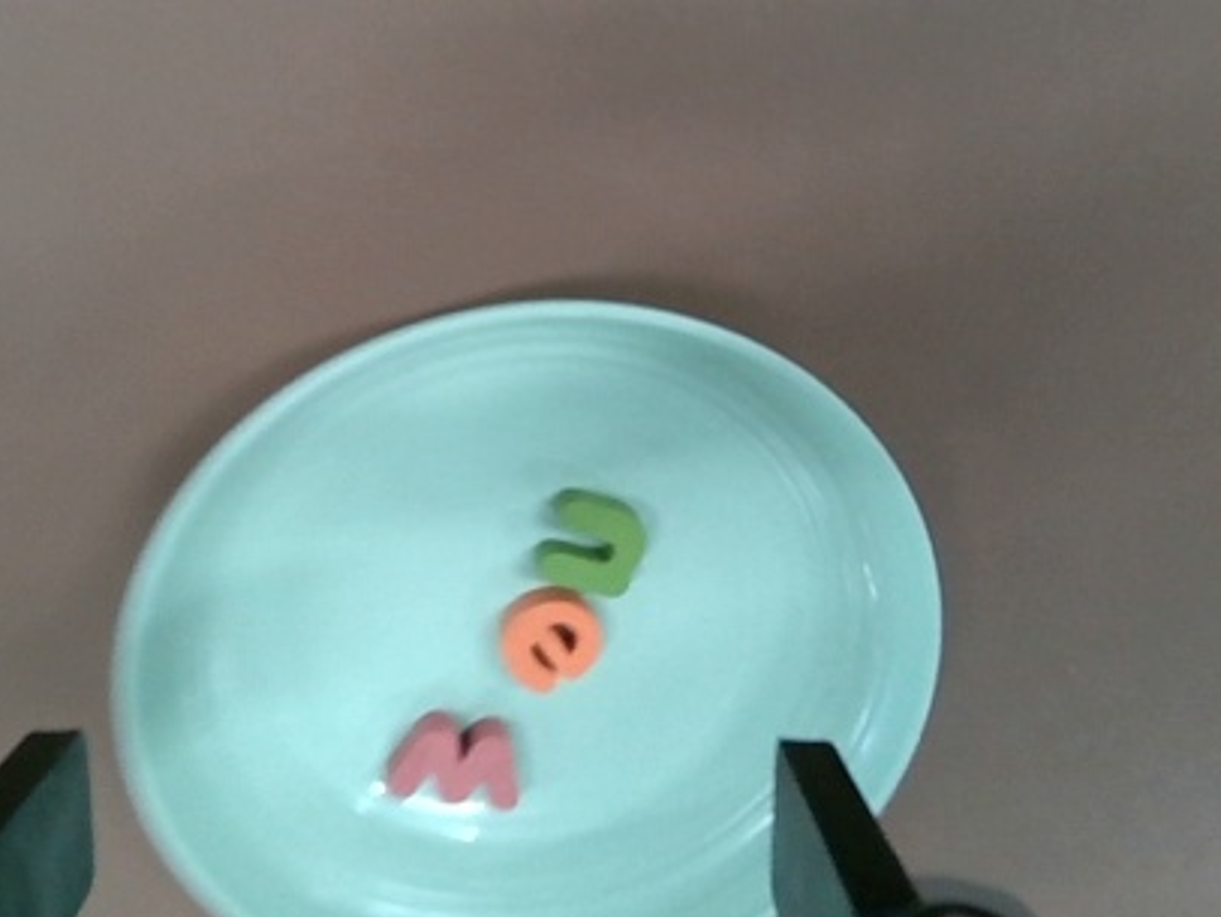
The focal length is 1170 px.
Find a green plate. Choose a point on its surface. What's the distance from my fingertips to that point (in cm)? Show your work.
Where the fingertips would meet: at (442, 765), depth ≈ 16.4 cm
Green plate: at (299, 578), depth ≈ 28.5 cm
Forward = object depth - fingertip depth = 28.5 - 16.4 = 12.1 cm
Right of the fingertips ≈ -4.3 cm
Down from the fingertips ≈ -0.2 cm
Straight-line distance = √(forward² + right² + down²) = √(12.1² + (-4.3)² + (-0.2)²) = 12.8 cm
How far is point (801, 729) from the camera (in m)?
0.313
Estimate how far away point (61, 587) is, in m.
0.284
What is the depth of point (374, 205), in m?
0.265
